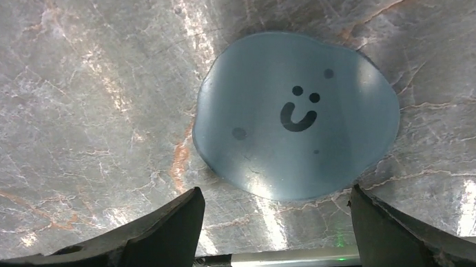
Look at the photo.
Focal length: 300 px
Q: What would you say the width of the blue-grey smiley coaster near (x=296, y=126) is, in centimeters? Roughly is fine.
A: 9 centimeters, roughly.
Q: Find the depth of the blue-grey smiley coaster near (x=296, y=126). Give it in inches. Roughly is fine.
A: Around 5 inches.
